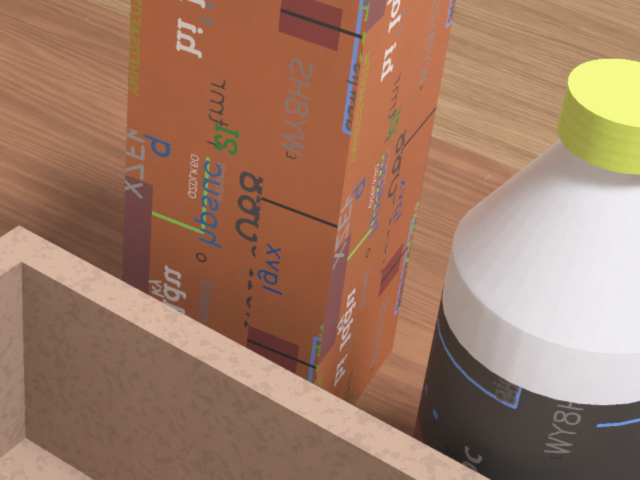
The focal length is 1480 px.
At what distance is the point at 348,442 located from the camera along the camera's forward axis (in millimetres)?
381

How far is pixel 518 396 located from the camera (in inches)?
14.41

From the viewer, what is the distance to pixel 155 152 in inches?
16.61

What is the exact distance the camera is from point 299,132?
0.395 m

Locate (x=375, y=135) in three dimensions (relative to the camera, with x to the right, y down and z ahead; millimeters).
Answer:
(15, -29, 410)

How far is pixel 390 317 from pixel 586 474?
5.40 inches

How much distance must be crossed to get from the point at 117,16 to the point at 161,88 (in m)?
0.291

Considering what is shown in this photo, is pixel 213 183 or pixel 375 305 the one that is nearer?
pixel 213 183

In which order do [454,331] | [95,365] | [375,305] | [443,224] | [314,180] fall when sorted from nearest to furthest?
[454,331] < [314,180] < [95,365] < [375,305] < [443,224]

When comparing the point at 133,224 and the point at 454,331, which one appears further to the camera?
the point at 133,224

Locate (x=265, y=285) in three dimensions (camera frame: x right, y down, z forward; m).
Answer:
(-0.016, 0.013, 0.431)

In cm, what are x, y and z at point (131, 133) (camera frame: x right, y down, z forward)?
(-5.4, -3.0, 42.2)

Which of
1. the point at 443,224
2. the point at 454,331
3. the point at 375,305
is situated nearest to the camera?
the point at 454,331

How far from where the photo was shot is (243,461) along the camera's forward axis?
1.345 feet

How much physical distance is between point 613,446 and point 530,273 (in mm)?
53

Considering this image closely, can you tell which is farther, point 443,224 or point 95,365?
point 443,224

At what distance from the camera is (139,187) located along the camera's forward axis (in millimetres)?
432

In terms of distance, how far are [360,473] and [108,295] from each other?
0.294 ft

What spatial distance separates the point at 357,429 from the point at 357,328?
8.5cm

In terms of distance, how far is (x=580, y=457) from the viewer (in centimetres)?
37.3

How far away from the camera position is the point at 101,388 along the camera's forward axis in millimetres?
432

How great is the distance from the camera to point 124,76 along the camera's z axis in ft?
2.126

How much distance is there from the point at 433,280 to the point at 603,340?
208mm
